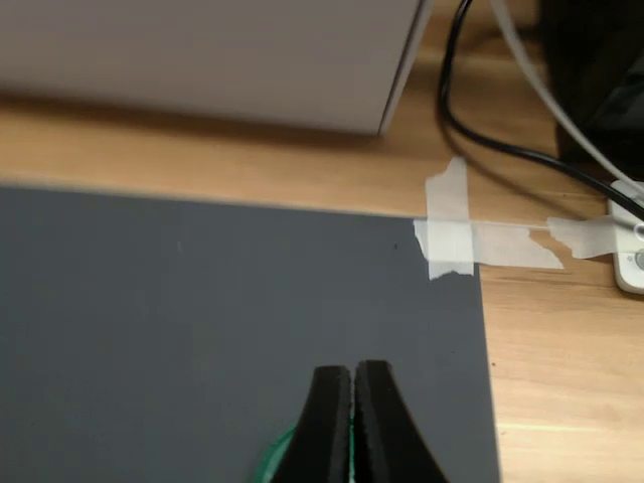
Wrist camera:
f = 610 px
(1) For the spot at pixel [51, 303] and the spot at pixel [559, 142], whose distance to the camera is larger?
Solution: the spot at pixel [559, 142]
(2) Who's closer to the camera, the spot at pixel [93, 436] or the spot at pixel [559, 96]?
Solution: the spot at pixel [93, 436]
(3) depth from camera for the green lid at [270, 458]
Solution: 0.340 m
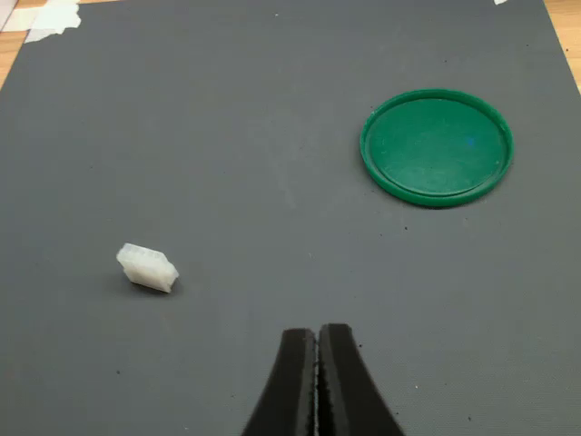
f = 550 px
(4) For the spot at pixel [387, 296] and the spot at pixel [130, 194], whose distance to the camera is larger?
Solution: the spot at pixel [130, 194]
(5) Who's closer to the camera, the white terminal at [147, 267] or the green lid at [437, 145]?
Solution: the white terminal
(6) depth from camera for the spot at pixel [168, 337]
Solution: 0.283 m
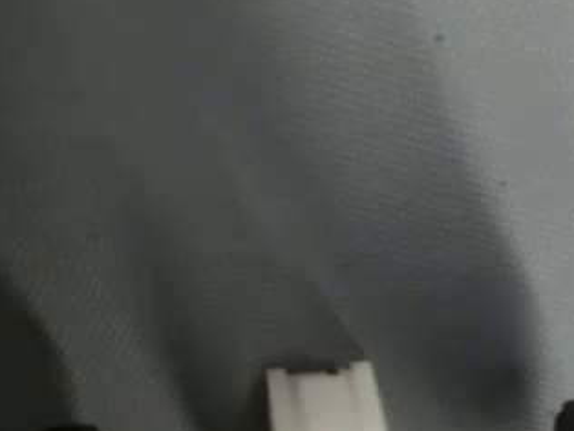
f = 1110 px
(7) depth from camera for the spot at pixel [167, 123]
Solution: 0.111 m
